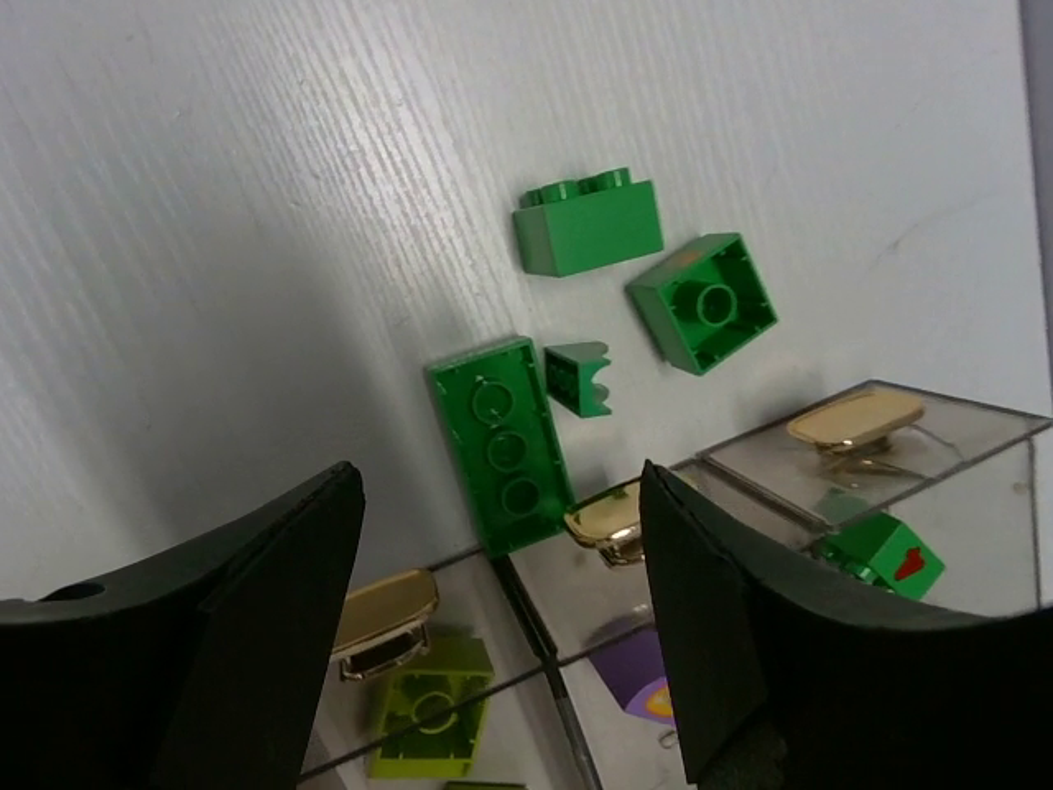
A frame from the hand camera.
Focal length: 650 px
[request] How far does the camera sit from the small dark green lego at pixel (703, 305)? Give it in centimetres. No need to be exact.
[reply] 20 centimetres
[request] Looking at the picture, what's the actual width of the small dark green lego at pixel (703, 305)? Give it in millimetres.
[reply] 36 millimetres
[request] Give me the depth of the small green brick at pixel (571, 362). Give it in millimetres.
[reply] 183 millimetres
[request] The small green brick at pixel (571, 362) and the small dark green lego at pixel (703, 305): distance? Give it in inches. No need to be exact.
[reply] 2 inches
